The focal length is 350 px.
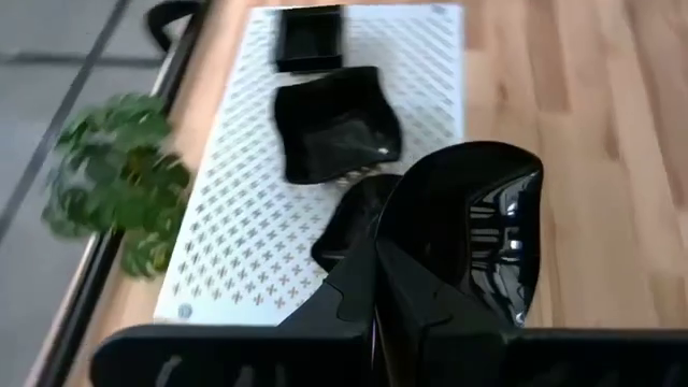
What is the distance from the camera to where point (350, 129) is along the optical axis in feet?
0.905

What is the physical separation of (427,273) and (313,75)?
0.279 metres

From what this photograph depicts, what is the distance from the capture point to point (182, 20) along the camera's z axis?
576 mm

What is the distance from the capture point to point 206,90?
1.711ft

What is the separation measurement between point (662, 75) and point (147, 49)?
2.254 metres

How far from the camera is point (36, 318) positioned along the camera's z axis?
129.0 centimetres

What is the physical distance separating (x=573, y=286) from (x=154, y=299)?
0.455m

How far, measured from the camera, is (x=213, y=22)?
1.912 ft

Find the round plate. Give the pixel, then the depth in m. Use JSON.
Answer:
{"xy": [489, 232], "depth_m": 0.138}

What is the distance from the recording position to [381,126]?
270 millimetres

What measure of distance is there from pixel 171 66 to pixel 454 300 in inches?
23.31

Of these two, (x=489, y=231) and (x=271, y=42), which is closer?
(x=489, y=231)

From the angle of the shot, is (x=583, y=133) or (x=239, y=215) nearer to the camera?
(x=239, y=215)

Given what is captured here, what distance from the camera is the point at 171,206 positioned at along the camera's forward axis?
1.206 feet

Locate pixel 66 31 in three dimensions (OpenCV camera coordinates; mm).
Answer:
(-1667, -980, 2046)

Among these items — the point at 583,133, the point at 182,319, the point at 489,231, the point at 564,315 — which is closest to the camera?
the point at 489,231

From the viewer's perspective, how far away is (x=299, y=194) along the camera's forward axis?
279mm

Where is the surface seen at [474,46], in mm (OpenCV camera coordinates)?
(185, -216, 498)
